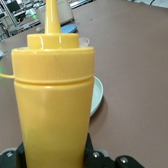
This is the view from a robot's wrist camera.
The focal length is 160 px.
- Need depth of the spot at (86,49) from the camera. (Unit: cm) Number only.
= 8.7
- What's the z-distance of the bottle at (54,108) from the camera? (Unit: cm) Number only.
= 8.5
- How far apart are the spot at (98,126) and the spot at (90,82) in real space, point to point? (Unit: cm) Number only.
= 23.3
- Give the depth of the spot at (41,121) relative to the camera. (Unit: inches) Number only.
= 3.5
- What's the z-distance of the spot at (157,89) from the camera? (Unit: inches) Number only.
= 13.5
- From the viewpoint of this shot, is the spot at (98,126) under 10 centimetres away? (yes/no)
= no
